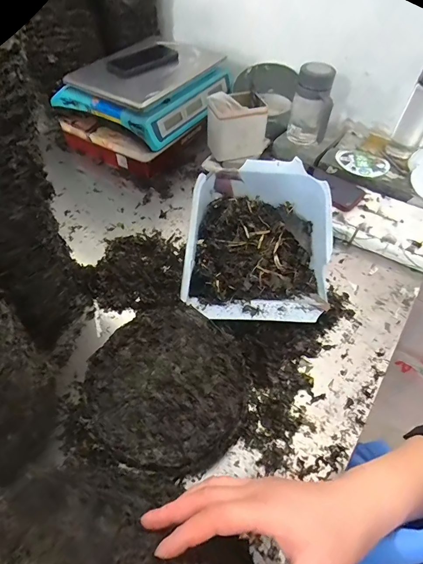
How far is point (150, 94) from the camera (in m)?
0.77
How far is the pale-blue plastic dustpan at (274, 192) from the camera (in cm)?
58.3
